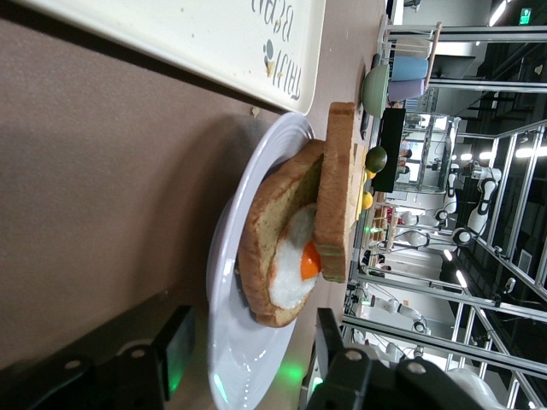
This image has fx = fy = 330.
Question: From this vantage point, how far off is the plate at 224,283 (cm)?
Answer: 15.7cm

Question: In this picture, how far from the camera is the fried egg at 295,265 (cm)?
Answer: 25.1cm

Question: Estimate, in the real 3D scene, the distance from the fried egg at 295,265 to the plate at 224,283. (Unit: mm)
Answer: 102mm

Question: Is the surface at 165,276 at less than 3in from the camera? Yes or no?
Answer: no

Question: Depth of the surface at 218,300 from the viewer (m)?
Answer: 0.151m

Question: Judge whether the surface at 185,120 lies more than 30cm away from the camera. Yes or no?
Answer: no

